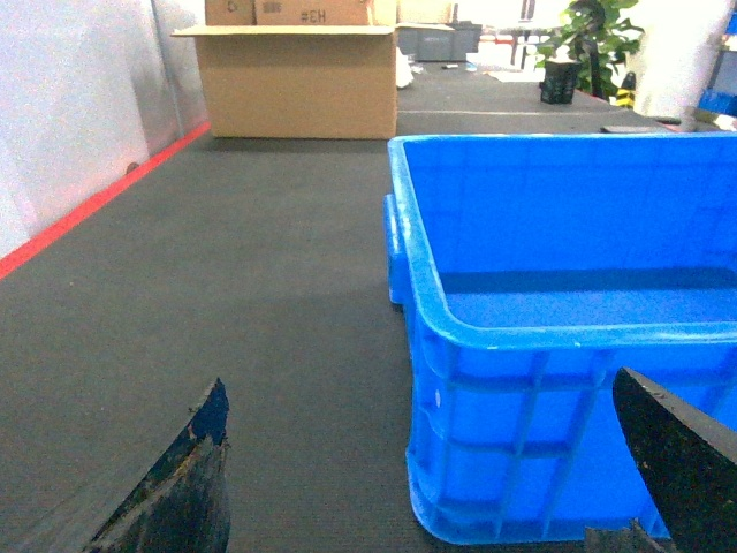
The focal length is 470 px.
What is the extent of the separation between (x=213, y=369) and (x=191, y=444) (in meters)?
0.379

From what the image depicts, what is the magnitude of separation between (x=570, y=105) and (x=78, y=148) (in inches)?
57.45

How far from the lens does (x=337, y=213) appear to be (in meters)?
0.769

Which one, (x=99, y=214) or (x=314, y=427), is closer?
(x=314, y=427)

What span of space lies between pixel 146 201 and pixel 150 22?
53.8cm

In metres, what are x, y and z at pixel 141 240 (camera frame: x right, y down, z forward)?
(-0.353, -0.071, 0.689)

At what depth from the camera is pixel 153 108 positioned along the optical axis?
1087 mm

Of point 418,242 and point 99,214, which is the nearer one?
point 418,242

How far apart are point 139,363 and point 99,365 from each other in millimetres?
39

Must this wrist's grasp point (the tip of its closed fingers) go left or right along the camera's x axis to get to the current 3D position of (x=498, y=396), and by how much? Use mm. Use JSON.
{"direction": "right", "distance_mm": 49}

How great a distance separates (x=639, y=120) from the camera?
134.8cm

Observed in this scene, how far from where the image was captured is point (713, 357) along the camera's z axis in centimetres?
21.3

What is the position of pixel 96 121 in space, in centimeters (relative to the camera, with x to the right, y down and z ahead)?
(-54.5, -32.1, 89.1)

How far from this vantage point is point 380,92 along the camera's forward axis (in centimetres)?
109.1

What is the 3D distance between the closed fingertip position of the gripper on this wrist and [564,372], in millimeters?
141

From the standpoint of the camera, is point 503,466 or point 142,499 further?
point 503,466

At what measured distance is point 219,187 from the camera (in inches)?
34.75

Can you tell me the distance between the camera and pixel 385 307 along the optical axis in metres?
0.526

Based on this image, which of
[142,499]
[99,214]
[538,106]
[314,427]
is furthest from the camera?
[538,106]

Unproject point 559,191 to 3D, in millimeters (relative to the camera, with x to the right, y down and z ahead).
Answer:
(197, -105, 507)

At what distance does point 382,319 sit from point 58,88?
0.733 m

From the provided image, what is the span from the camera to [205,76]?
3.564 feet

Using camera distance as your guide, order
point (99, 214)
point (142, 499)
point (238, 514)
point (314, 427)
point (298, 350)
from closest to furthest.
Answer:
point (142, 499) < point (238, 514) < point (314, 427) < point (298, 350) < point (99, 214)

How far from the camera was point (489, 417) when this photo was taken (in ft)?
0.771

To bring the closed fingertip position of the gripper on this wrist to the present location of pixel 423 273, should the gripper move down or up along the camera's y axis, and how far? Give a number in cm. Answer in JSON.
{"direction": "up", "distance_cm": 3.0}

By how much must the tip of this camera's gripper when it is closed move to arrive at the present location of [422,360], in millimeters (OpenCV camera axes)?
(15, 18, 161)

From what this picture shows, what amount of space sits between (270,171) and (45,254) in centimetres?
44.3
